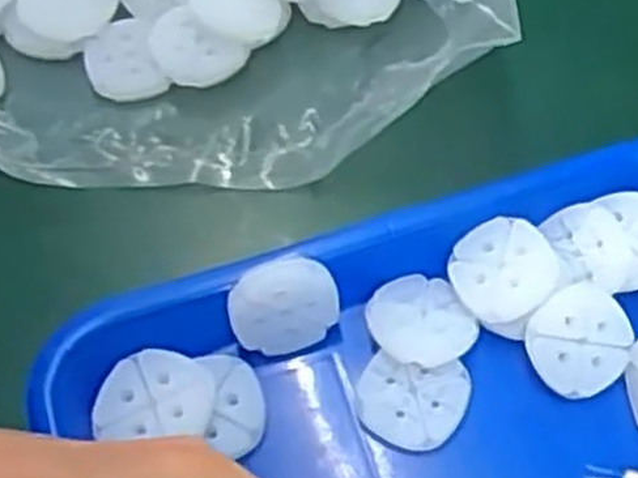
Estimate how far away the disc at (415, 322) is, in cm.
33.1
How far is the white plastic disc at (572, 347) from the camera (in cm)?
32.9
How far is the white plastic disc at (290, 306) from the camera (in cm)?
32.2
